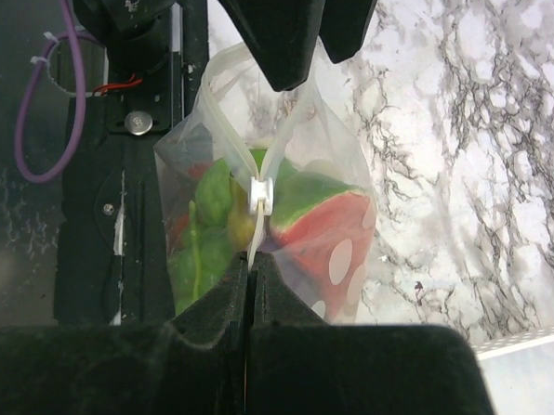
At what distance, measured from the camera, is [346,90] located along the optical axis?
0.444 metres

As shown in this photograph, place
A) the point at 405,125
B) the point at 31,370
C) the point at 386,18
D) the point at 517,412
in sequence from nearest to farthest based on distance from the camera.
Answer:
the point at 31,370
the point at 517,412
the point at 405,125
the point at 386,18

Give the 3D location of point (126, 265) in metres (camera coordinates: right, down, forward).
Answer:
(-0.150, 0.058, 0.359)

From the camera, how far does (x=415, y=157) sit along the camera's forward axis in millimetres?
425

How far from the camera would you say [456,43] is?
48.2cm

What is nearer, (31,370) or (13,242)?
(31,370)

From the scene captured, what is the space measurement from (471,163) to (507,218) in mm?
74

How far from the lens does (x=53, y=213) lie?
36.7 cm

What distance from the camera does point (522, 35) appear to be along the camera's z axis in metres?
0.496

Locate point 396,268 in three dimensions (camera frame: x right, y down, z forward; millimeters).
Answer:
(126, 65, 384)

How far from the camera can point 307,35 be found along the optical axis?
0.336 feet

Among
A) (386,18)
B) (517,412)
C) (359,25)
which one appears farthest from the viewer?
(386,18)

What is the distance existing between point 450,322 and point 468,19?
1.323 feet

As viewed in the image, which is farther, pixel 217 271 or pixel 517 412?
pixel 517 412

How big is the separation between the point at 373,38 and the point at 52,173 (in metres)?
0.404

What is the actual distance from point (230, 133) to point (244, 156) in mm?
14

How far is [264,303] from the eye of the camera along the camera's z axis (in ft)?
0.294

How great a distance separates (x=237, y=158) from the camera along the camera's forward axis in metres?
0.153

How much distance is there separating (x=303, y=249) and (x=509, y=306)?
1.070 ft

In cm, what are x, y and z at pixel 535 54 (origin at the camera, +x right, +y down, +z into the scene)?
(34.6, -20.5, 48.9)

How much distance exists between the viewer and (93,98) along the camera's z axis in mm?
406

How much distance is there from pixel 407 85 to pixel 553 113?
0.192 metres
